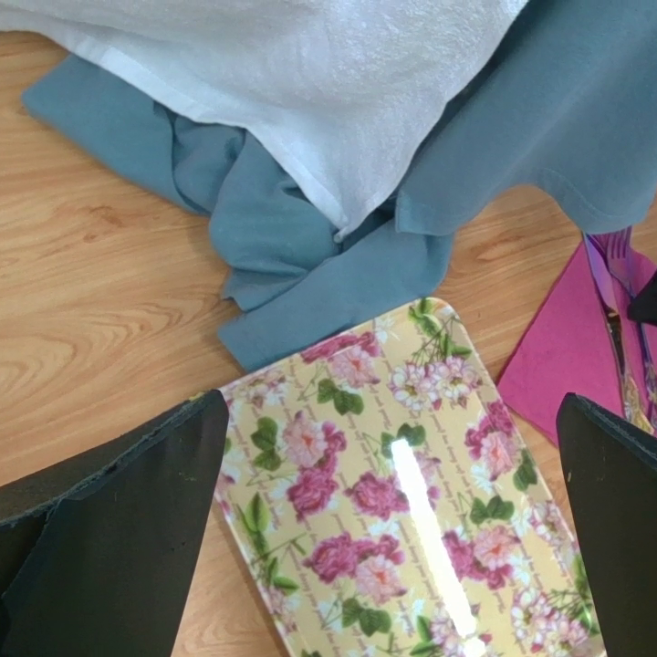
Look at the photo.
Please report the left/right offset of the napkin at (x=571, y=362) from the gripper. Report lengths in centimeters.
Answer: right: 14.7 cm
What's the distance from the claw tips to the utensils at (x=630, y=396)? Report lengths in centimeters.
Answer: 40.9 cm
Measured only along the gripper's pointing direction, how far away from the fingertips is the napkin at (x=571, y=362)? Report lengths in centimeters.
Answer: 22.0 cm
